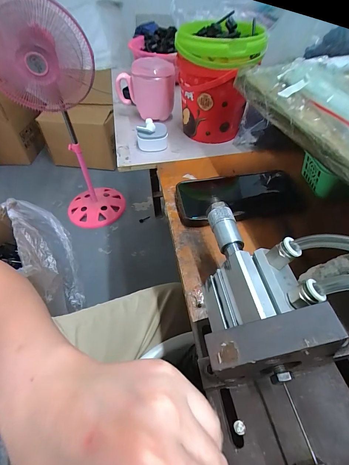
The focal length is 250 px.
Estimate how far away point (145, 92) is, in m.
0.445
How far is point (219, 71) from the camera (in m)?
0.361
